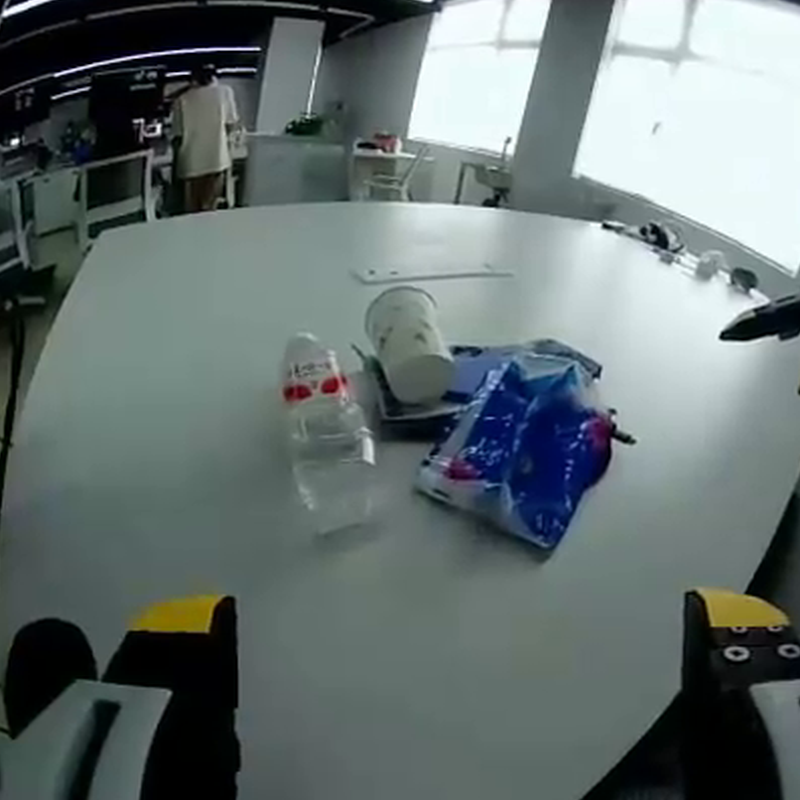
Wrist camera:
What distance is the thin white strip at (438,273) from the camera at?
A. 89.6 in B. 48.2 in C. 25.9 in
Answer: C
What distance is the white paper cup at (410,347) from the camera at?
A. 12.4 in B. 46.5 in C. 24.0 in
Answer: A
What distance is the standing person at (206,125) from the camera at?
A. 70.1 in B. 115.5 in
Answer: A
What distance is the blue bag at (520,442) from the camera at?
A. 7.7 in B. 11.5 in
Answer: B
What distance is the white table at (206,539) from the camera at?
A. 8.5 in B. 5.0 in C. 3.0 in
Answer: A
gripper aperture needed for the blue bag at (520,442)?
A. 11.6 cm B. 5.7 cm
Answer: A
